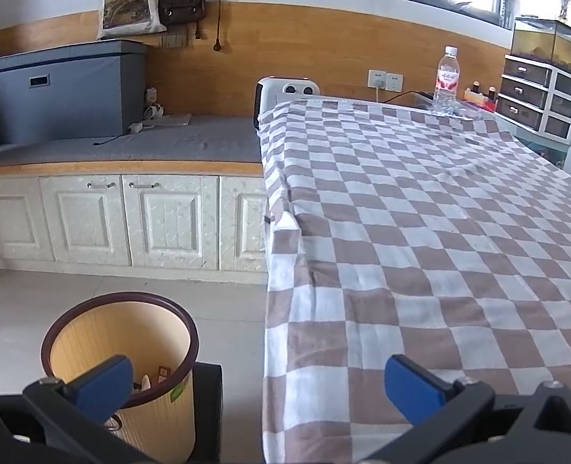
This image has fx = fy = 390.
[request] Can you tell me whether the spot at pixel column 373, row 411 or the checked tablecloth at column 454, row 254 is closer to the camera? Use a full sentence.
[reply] Between the checked tablecloth at column 454, row 254 and the spot at pixel column 373, row 411, the nearer to the camera turns out to be the spot at pixel column 373, row 411.
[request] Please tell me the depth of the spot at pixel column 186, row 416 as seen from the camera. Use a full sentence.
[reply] Measured from the camera, the spot at pixel column 186, row 416 is 567 millimeters away.
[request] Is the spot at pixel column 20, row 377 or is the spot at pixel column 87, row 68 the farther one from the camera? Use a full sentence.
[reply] Seen from the camera, of the spot at pixel column 20, row 377 and the spot at pixel column 87, row 68 the further one is the spot at pixel column 87, row 68.
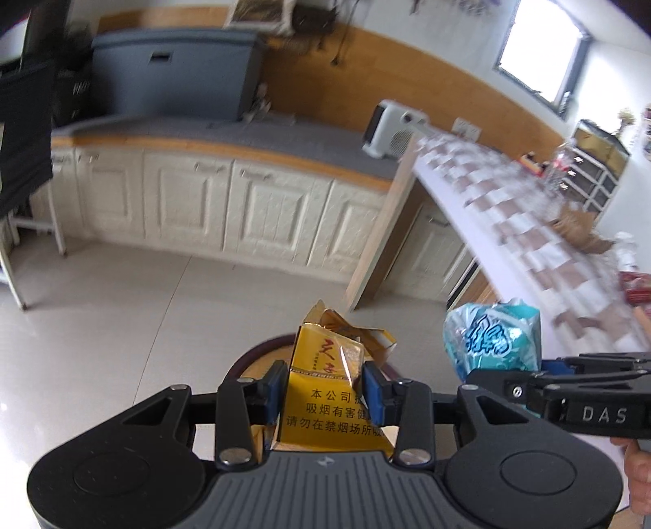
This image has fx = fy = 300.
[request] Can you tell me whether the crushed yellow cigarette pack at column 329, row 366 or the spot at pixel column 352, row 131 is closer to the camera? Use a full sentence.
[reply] Between the spot at pixel column 352, row 131 and the crushed yellow cigarette pack at column 329, row 366, the nearer to the camera turns out to be the crushed yellow cigarette pack at column 329, row 366.
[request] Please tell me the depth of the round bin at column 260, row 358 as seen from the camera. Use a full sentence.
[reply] Measured from the camera, the round bin at column 260, row 358 is 369 millimeters away.
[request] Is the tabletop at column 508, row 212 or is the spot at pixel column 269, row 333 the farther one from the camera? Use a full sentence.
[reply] Seen from the camera, of the tabletop at column 508, row 212 and the spot at pixel column 269, row 333 the further one is the spot at pixel column 269, row 333.
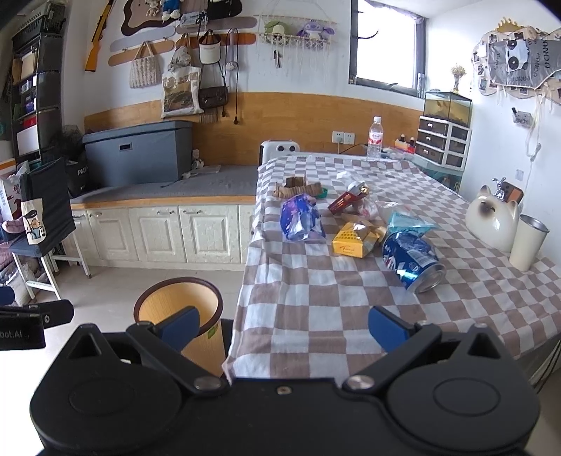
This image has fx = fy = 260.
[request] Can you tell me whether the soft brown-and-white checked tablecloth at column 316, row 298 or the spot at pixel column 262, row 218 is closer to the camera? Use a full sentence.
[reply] Between the spot at pixel column 262, row 218 and the soft brown-and-white checked tablecloth at column 316, row 298, the nearer to the camera turns out to be the soft brown-and-white checked tablecloth at column 316, row 298.
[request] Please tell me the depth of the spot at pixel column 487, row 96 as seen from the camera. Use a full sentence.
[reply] Measured from the camera, the spot at pixel column 487, row 96 is 984 millimeters away.
